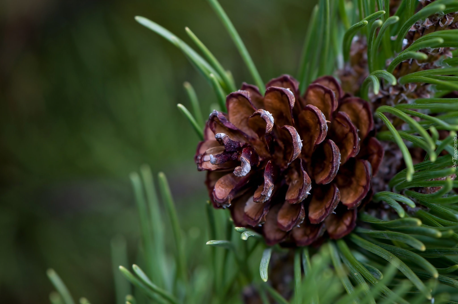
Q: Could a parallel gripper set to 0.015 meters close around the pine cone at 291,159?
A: no
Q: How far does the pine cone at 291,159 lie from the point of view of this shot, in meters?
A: 0.102
